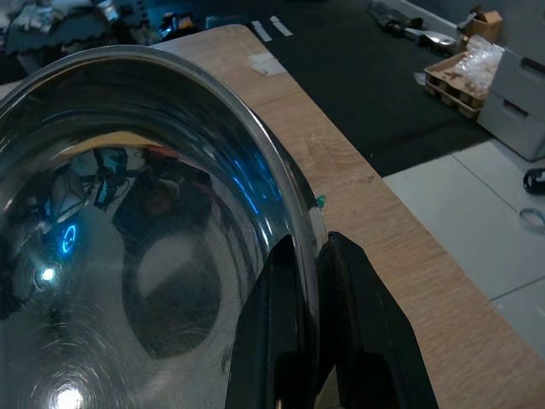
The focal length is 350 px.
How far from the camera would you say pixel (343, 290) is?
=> 7.4cm
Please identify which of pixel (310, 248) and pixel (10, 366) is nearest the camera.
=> pixel (310, 248)
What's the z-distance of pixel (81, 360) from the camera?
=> 12.9cm
